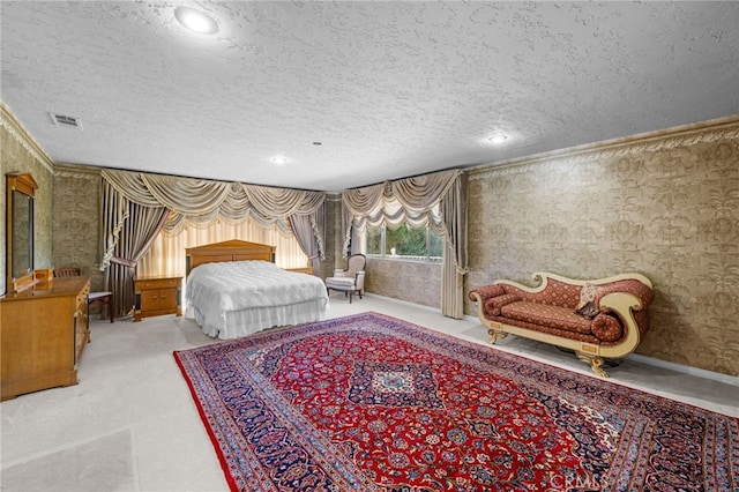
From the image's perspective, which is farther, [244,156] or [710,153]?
[244,156]

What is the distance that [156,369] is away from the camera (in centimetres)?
323

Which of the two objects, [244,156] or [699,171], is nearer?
[699,171]

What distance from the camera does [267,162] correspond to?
4.67 m

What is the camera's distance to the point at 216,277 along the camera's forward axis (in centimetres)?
488

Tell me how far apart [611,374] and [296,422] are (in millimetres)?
3184

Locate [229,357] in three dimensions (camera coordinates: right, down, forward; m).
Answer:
(-1.60, 1.27, 3.52)

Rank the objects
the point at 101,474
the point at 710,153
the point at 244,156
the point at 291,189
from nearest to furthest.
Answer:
1. the point at 101,474
2. the point at 710,153
3. the point at 244,156
4. the point at 291,189

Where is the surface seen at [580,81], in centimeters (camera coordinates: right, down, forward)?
(157, -123, 230)

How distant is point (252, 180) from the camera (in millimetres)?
6160

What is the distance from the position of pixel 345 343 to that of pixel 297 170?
9.78 feet

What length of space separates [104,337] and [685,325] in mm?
6998

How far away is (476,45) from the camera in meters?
1.86

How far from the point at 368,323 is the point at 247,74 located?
3692 millimetres

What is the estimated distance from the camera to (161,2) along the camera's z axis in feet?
4.94

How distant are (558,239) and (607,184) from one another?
860 mm

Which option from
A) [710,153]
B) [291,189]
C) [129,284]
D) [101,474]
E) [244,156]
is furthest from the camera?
[291,189]

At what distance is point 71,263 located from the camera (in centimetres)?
489

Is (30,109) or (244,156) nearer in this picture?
(30,109)

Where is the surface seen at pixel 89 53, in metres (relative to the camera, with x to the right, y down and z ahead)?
(-1.78, -1.23, 1.97)

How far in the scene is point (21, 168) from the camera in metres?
3.28

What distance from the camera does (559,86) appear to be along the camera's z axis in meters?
2.37

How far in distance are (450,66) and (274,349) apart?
3.45 meters
